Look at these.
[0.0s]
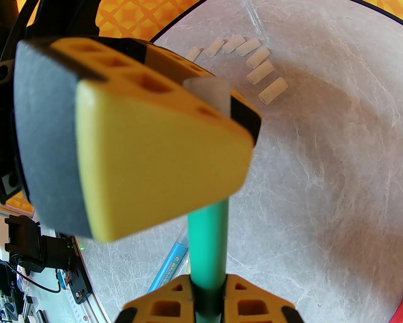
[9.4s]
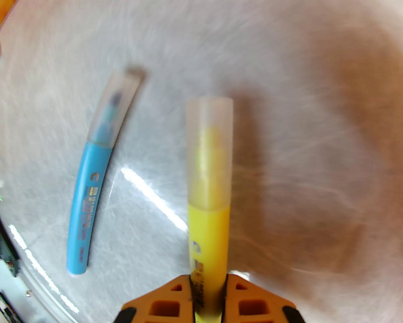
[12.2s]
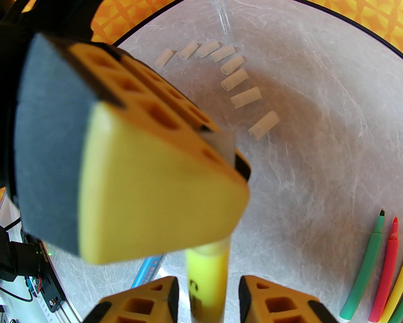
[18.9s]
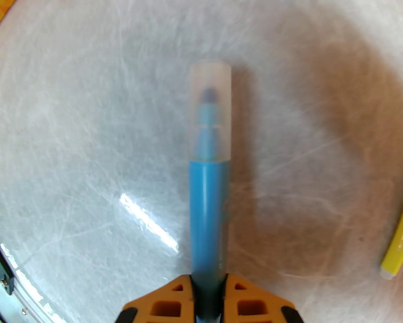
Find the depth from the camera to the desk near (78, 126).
The desk near (78, 126) sits about 105 mm away.
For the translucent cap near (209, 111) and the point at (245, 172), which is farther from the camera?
The point at (245, 172).
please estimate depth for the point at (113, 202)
Roughly 106 mm from the viewpoint.
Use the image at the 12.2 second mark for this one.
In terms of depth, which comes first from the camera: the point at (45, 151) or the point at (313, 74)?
The nearer one is the point at (45, 151).
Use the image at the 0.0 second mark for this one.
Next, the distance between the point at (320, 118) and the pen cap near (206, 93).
~186 mm
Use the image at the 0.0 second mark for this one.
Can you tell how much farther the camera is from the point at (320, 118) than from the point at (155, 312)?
Just about 130 mm.
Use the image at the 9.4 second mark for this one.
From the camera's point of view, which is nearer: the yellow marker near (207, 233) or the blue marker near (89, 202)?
It looks like the yellow marker is nearer.
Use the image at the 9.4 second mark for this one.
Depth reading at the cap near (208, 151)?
69 mm or so.
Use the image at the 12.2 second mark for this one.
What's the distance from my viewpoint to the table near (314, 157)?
202 mm or so.
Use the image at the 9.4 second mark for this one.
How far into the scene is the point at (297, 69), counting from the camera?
Around 82 mm.
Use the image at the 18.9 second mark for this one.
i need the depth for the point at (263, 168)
I'd estimate 96 mm.
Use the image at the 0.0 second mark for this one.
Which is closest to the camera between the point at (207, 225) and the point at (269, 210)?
The closer one is the point at (207, 225).
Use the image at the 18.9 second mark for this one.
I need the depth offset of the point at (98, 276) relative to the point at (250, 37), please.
Depth difference is 22 mm.
